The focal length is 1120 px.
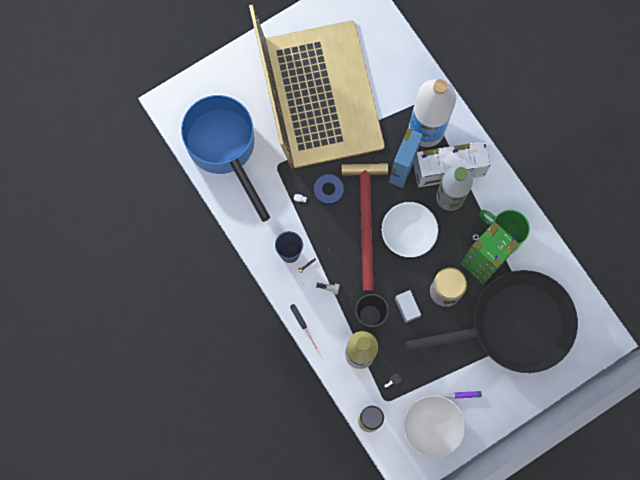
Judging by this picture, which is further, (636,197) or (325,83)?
(636,197)

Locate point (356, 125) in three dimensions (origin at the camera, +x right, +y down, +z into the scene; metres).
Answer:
(0.088, -0.277, 2.720)

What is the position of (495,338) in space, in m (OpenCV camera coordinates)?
(0.409, 0.230, 2.620)

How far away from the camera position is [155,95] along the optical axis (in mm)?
2747

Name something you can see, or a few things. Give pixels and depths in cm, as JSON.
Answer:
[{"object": "can", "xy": [448, 287], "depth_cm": 253.7}, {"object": "box", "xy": [405, 158], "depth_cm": 252.7}]

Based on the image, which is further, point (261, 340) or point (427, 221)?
point (261, 340)

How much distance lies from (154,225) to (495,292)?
117.2 cm

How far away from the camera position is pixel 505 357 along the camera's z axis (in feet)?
8.565

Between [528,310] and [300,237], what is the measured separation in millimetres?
564

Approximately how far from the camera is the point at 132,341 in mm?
3286

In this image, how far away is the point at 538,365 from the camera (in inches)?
101.88

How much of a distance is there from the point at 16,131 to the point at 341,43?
3.893 feet

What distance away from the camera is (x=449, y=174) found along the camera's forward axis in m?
2.534

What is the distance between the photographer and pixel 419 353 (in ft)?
8.582

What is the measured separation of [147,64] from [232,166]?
98.6 cm

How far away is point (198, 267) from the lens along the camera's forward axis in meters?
3.333

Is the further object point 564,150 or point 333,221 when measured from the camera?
point 564,150

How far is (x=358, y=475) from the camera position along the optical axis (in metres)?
3.208
